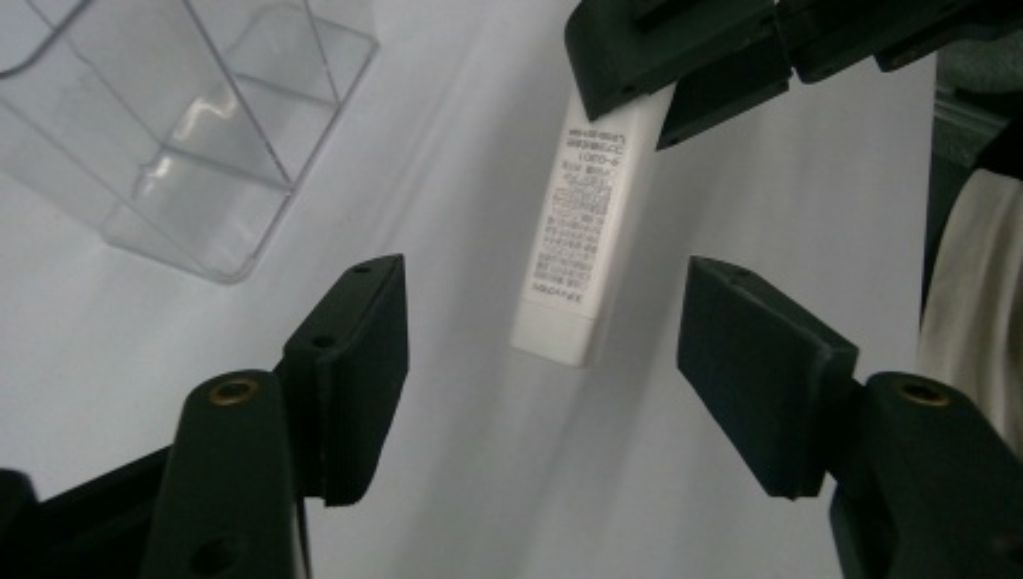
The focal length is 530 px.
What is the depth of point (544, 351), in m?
0.120
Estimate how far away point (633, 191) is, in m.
0.115
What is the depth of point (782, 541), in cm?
17.1
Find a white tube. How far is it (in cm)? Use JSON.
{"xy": [601, 174], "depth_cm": 11.6}
